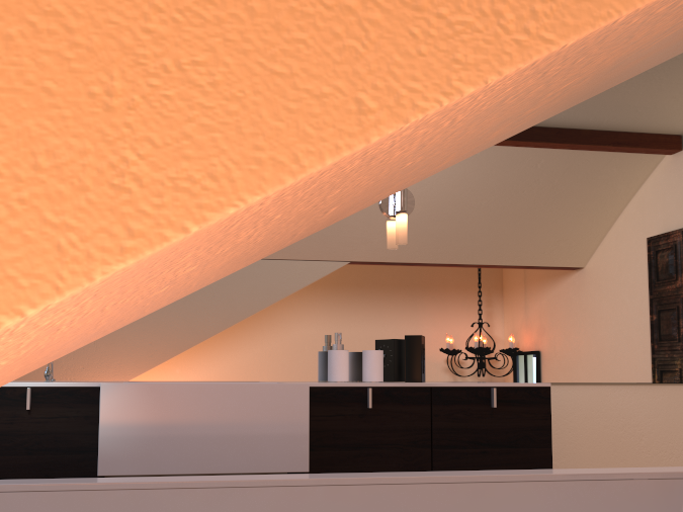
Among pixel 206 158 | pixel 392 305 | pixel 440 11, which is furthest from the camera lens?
pixel 392 305

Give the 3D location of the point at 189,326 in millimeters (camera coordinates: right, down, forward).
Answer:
(-528, 245, 3106)

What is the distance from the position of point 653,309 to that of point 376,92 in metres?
3.37

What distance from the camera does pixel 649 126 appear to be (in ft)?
11.8

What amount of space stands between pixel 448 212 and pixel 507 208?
234 mm

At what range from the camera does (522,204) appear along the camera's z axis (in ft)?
11.3

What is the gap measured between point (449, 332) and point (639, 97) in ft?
4.10

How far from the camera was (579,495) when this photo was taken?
200 cm

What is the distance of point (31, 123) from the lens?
0.31m

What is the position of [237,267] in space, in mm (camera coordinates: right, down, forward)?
(-69, 8, 590)

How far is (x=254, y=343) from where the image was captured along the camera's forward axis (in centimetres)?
314

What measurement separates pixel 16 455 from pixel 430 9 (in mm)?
2548

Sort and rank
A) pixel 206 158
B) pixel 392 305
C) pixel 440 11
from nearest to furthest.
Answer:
pixel 206 158, pixel 440 11, pixel 392 305

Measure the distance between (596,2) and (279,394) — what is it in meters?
2.41

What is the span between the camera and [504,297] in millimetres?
3360

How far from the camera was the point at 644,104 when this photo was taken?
3.62m

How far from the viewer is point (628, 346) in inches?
135

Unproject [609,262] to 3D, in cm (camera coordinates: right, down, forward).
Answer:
(103, 3, 347)

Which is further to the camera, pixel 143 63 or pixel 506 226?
pixel 506 226

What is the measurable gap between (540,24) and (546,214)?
317cm

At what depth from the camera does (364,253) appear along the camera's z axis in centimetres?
327

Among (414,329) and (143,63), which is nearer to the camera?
(143,63)

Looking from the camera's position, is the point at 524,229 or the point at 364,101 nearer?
the point at 364,101
